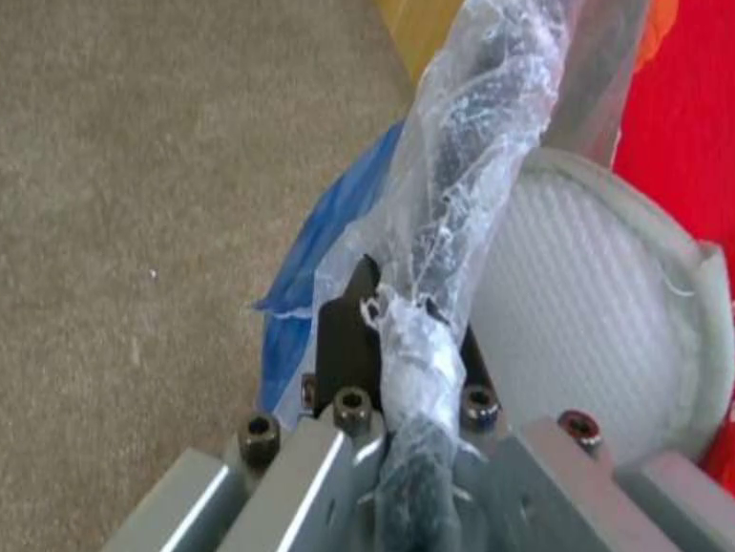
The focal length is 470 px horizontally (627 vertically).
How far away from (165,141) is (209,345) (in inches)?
6.66

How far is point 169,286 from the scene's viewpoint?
0.398 m

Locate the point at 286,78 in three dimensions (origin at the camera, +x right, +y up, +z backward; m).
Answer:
(-0.096, 0.175, -0.549)

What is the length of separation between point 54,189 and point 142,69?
14.0cm

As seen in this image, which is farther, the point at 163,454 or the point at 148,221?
the point at 148,221

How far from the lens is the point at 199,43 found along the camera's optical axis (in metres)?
0.519

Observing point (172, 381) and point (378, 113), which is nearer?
point (172, 381)

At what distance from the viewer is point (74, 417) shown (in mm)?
331

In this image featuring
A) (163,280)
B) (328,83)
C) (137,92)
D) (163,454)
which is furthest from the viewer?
(328,83)

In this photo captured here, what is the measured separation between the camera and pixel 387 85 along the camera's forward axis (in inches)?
24.13

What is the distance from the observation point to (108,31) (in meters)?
0.476

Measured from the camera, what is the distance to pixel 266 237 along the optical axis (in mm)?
457

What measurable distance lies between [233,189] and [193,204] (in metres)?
0.043

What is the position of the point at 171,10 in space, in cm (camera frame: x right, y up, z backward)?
(-22.4, 22.7, -52.1)

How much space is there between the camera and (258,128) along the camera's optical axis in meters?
0.505

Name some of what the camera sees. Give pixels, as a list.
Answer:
- white slipper [590,301]

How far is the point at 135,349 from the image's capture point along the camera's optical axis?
0.367 metres

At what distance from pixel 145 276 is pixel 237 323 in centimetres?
8.4
